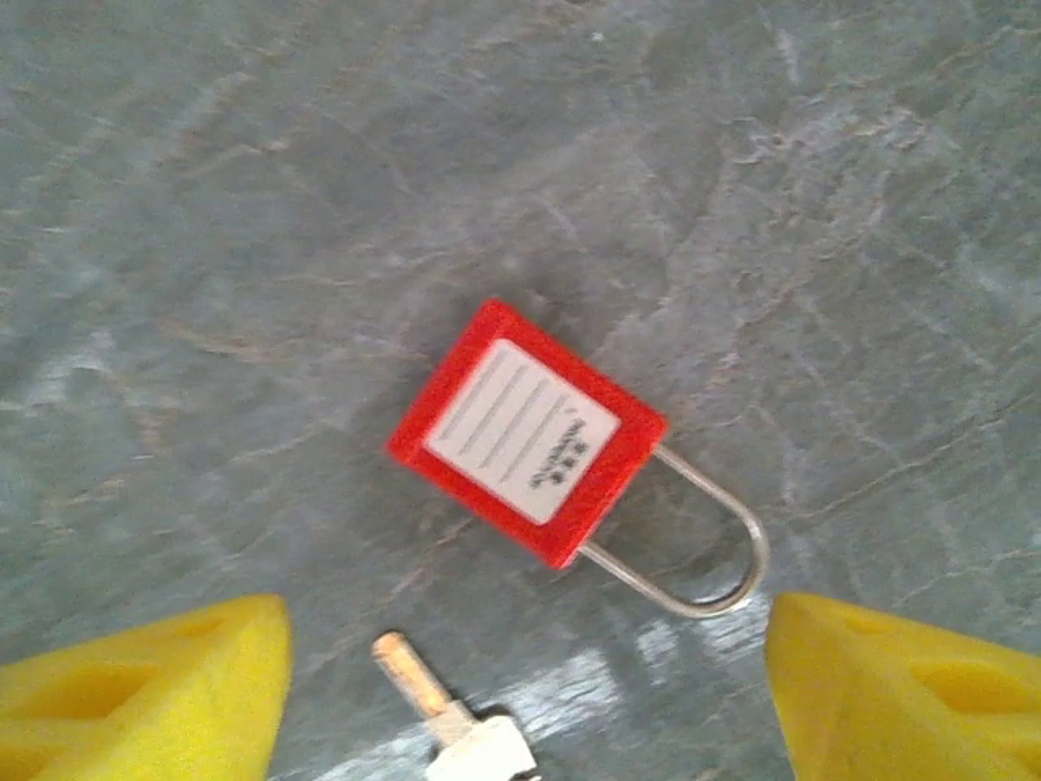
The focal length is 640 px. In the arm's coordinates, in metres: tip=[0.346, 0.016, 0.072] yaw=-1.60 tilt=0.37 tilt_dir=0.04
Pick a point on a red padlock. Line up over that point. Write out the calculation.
Red padlock: pixel (514, 427)
Where the gripper would land: (533, 543)
Gap right in the image ≈ -0.004 m
Gap up in the image ≈ 0.024 m
Image right, in the arm's axes = (cos(yaw), sin(yaw)) = (cos(-1.60), sin(-1.60)) = (-0.029, -1.000)
Image up, in the arm's axes = (-sin(yaw), cos(yaw)) = (1.000, -0.029)
Move = gap right × image right + gap up × image up = -0.004 × (-0.029, -1.000) + 0.024 × (1.000, -0.029) = (0.024, 0.003) m
New position = tip + move = (0.346, 0.016) + (0.024, 0.003) = (0.370, 0.019) m
Distance to move = √(0.024² + 0.003²) = 0.024 m
Already lined up (within 0.02 m)? 0.024 ≥ 0.02, so no
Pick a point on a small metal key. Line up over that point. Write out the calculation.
Small metal key: pixel (485, 749)
Where the gripper would land: (533, 543)
Gap right in the image ≈ -0.011 m
Gap up in the image ≈ -0.058 m
Image right, in the arm's axes = (cos(yaw), sin(yaw)) = (cos(-1.60), sin(-1.60)) = (-0.029, -1.000)
Image up, in the arm's axes = (-sin(yaw), cos(yaw)) = (1.000, -0.029)
Move = gap right × image right + gap up × image up = -0.011 × (-0.029, -1.000) + (-0.058) × (1.000, -0.029) = (-0.058, 0.013) m
New position = tip + move = (0.346, 0.016) + (-0.058, 0.013) = (0.288, 0.029) m
Distance to move = √((-0.058)² + 0.013²) = 0.059 m
Already lined up (within 0.02 m)? 0.059 ≥ 0.02, so no
